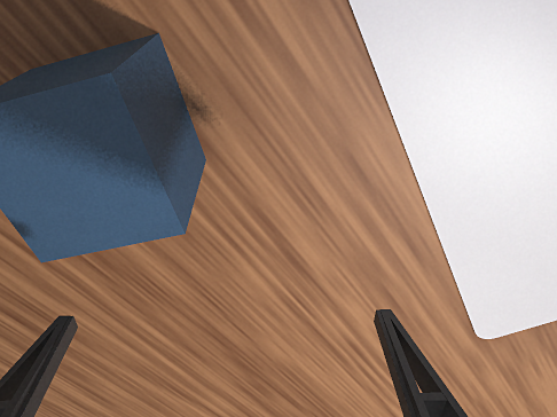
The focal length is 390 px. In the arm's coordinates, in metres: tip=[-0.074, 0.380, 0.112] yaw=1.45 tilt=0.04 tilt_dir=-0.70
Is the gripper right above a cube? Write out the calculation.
Cube: pixel (86, 150)
Spot straight below the gripper: (241, 176)
Gap right in the picture ≈ -0.034 m
Gap up in the picture ≈ 0.033 m
Picture right, in the arm's axes = (cos(yaw), sin(yaw)) = (cos(1.45), sin(1.45)) = (0.121, 0.993)
Picture up, in the arm's axes = (-sin(yaw), cos(yaw)) = (-0.993, 0.121)
Move = gap right × picture right + gap up × picture up = -0.034 × (0.121, 0.993) + 0.033 × (-0.993, 0.121) = (-0.037, -0.030) m
Goal = tip + move = (-0.074, 0.380) + (-0.037, -0.030) = (-0.111, 0.350) m
Distance to move = √((-0.037)² + (-0.030)²) = 0.048 m
Lined up (within 0.02 m)? 0.048 ≥ 0.02, so no
